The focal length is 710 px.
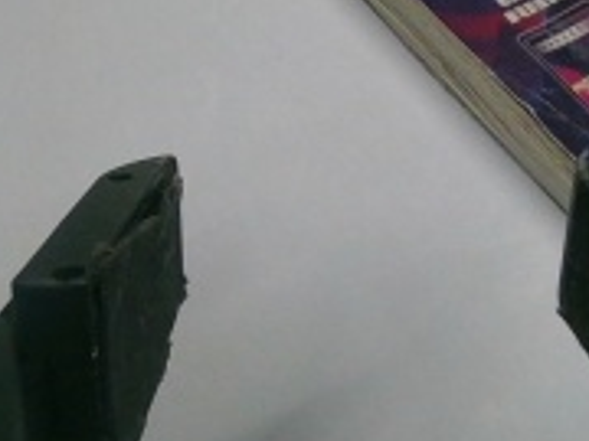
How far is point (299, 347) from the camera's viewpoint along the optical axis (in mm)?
145

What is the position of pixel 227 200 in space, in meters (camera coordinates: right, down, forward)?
(-0.015, -0.005, 0.164)

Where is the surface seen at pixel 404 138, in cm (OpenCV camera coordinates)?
(2.9, -2.1, 18.3)

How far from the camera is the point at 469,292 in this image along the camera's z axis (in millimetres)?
159

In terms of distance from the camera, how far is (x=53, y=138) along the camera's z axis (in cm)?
16.8

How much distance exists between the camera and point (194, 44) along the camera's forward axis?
194mm

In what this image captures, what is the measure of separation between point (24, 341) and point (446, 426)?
0.094m

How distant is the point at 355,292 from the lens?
0.155 m

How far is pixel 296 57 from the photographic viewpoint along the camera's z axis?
0.196 m

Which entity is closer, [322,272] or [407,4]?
[322,272]

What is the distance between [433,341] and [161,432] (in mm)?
58

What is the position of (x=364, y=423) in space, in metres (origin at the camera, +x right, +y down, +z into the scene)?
(0.013, 0.039, 0.138)

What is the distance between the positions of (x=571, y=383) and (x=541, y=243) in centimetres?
3.5

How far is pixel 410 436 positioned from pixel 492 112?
9.0cm

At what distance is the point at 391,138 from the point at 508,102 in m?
0.032

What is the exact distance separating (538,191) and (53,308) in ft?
0.458

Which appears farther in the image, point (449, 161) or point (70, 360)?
point (449, 161)

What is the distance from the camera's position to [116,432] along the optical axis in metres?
0.074

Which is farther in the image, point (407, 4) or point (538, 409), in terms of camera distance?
point (407, 4)

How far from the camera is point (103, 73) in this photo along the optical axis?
183 mm

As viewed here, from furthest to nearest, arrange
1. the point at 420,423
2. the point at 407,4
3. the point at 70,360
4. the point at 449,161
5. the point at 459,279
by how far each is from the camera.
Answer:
the point at 407,4
the point at 449,161
the point at 459,279
the point at 420,423
the point at 70,360

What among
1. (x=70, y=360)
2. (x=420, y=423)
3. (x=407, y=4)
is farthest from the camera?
(x=407, y=4)

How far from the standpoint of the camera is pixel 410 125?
187 millimetres
